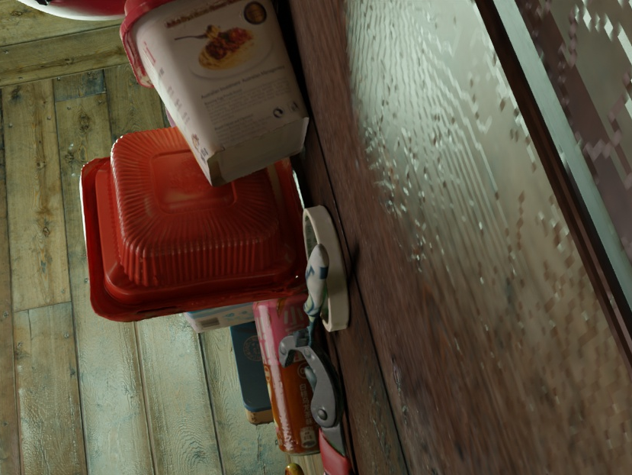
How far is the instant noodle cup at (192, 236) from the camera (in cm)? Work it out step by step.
Edge pixels: (83, 224), (301, 224)
True span across the line of sight ~ 17.7 cm
Apparent span = 301 - 83 = 218 px
Focal length ~ 700 px
Distance = focal length * true span / apparent span = 700 * 17.7 / 218 = 56.8 cm
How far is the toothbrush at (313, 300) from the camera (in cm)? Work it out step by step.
Edge pixels: (318, 243), (311, 343)
True span across the line of sight ~ 6.7 cm
Apparent span = sqrt((318 - 311)**2 + (343 - 243)**2) = 100 px
Distance = focal length * true span / apparent span = 700 * 6.7 / 100 = 46.9 cm
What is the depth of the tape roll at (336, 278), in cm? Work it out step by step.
Edge pixels: (313, 206), (340, 330)
True span across the line of sight ~ 8.7 cm
Apparent span = sqrt((340 - 313)**2 + (330 - 206)**2) = 127 px
Distance = focal length * true span / apparent span = 700 * 8.7 / 127 = 48.0 cm
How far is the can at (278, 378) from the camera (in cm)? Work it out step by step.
Edge pixels: (280, 298), (292, 454)
True span across the line of sight ~ 14.2 cm
Apparent span = sqrt((292 - 280)**2 + (454 - 298)**2) = 156 px
Distance = focal length * true span / apparent span = 700 * 14.2 / 156 = 63.7 cm
